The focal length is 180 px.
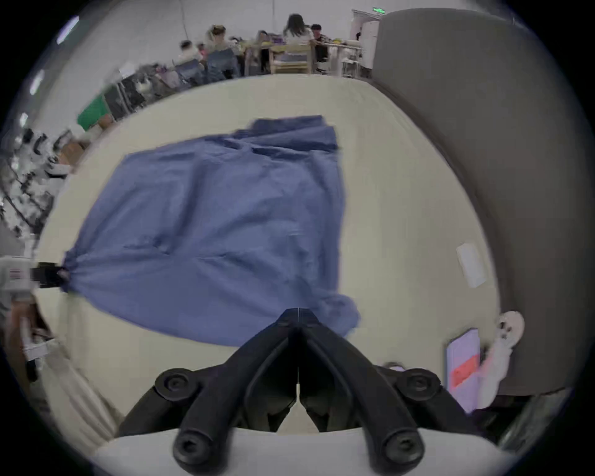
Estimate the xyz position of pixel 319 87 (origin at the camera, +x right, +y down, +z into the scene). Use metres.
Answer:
(0.093, -0.640, 0.565)

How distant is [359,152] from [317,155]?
90mm

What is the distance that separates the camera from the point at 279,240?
0.755 ft

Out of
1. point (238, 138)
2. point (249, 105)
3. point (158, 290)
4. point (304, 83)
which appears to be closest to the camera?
point (158, 290)

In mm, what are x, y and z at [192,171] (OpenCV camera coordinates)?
(-205, -131, 291)

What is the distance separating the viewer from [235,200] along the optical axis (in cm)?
25.2

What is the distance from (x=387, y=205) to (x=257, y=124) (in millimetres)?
347

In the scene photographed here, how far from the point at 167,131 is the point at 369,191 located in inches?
25.17

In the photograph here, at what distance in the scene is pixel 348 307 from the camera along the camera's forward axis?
193 millimetres

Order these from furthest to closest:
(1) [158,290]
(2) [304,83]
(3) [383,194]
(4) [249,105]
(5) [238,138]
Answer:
(2) [304,83] → (4) [249,105] → (5) [238,138] → (3) [383,194] → (1) [158,290]

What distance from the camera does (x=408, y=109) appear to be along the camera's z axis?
464mm

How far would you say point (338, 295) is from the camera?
19.9 centimetres

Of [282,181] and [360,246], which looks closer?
[360,246]

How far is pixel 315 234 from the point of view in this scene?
23.3cm

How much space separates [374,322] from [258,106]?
0.61 metres

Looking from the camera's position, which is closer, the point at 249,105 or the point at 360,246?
the point at 360,246

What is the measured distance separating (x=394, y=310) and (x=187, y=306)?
0.848ft

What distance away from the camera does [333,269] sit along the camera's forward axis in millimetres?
212

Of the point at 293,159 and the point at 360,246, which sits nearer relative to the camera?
the point at 360,246

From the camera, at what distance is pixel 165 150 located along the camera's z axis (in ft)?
1.13

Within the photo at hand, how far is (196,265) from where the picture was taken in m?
0.21

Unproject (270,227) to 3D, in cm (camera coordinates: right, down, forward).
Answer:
(-3.7, -1.5, 23.7)

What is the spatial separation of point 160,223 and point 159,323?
15.6 cm
